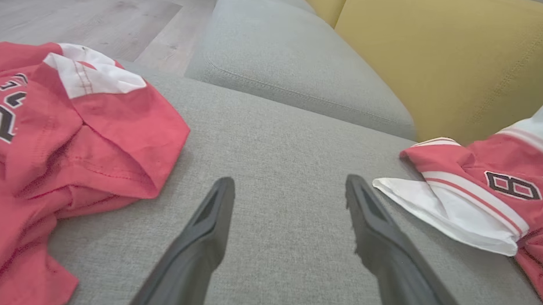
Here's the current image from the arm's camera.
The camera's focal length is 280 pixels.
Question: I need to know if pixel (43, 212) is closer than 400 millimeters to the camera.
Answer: Yes

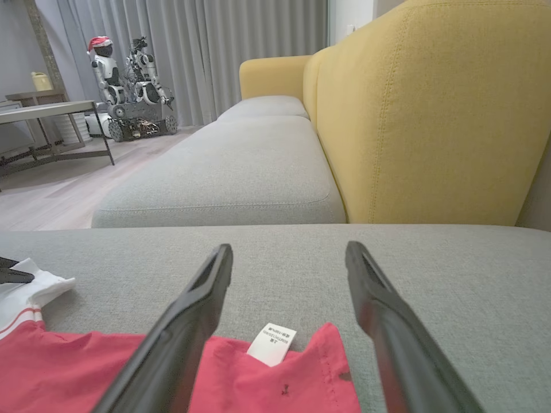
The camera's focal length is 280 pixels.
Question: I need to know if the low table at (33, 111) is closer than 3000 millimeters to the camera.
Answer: Yes

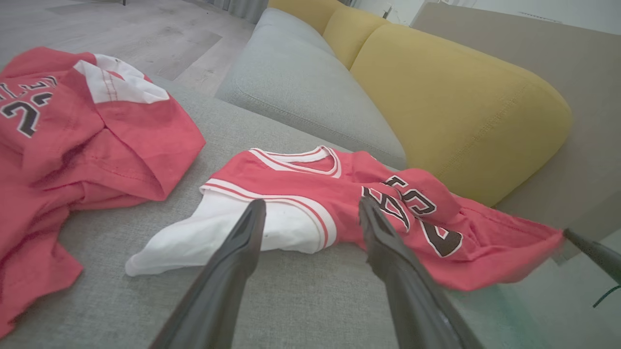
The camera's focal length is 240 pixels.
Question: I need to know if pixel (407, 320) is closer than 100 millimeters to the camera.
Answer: Yes

